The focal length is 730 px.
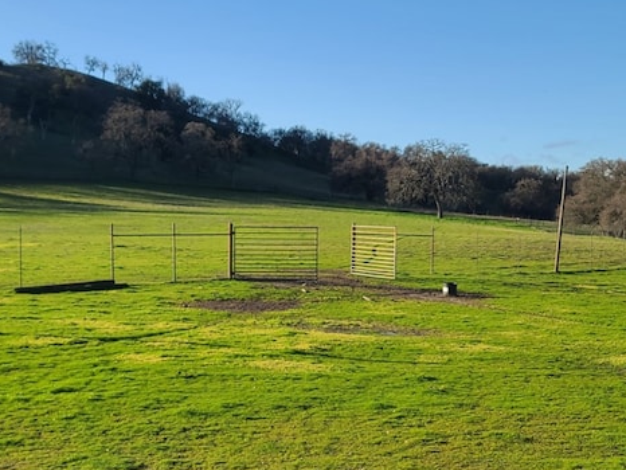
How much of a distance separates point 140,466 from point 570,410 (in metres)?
6.73

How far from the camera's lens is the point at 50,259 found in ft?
116

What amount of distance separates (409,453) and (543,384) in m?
4.92

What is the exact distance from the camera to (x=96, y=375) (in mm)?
13265

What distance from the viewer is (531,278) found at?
3301 centimetres

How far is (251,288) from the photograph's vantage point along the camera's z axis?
90.9ft

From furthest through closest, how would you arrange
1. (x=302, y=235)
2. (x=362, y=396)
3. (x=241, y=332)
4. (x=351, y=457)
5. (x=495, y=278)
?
(x=302, y=235) → (x=495, y=278) → (x=241, y=332) → (x=362, y=396) → (x=351, y=457)

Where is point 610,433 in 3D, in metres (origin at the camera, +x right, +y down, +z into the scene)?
(4.13, 2.76, 10.21)

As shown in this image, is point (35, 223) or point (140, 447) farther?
point (35, 223)

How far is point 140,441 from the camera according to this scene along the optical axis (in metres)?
9.57

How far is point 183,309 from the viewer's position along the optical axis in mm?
22033

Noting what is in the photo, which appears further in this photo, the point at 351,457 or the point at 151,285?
the point at 151,285

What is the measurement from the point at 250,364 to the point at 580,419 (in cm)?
636

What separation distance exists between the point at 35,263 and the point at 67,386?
23.0 metres

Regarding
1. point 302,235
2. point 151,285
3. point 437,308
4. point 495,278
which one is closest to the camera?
point 437,308

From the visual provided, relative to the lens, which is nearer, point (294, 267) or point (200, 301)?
point (200, 301)

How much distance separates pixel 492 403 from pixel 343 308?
11.6m

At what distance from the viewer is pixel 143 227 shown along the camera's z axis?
183ft

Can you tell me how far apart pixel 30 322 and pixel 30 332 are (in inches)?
55.4

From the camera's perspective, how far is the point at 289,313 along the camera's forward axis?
22.0 m

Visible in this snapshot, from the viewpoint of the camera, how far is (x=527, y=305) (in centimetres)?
2421

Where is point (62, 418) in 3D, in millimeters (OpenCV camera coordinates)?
(-3712, 2718, 10490)

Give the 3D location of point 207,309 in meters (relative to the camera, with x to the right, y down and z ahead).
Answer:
(-3.27, 2.32, 22.35)
